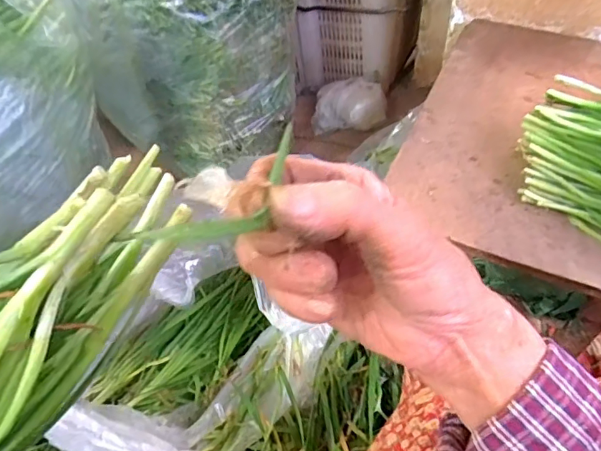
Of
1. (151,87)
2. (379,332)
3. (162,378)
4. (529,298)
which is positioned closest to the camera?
(379,332)

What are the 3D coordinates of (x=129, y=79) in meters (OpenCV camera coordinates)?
(-0.343, -0.294, 1.017)

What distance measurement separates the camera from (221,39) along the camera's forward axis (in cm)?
87.0

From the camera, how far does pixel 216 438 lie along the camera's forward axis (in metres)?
0.660

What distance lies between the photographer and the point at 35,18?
2.257 feet

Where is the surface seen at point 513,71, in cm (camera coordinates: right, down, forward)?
(30.1, -21.7, 69.6)

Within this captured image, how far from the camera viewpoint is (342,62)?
1.295m

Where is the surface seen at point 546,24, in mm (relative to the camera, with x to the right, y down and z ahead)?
(394, -321, 789)

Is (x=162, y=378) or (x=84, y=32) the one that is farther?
(x=84, y=32)

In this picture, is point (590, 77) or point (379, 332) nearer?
point (379, 332)

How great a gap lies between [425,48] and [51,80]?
935mm

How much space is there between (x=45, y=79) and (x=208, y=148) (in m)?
0.370

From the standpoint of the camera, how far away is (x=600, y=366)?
2.544ft

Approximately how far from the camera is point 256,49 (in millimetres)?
931

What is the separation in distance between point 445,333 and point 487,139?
1.566ft

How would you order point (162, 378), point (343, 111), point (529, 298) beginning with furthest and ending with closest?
point (343, 111) > point (162, 378) > point (529, 298)

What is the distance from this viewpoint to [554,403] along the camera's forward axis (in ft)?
0.688

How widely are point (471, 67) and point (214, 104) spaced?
480 millimetres

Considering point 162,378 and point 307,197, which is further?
point 162,378

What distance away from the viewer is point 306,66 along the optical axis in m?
1.339

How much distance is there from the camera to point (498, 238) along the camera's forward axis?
1.716 feet

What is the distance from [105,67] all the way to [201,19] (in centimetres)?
34.0

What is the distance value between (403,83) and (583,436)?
132.2cm
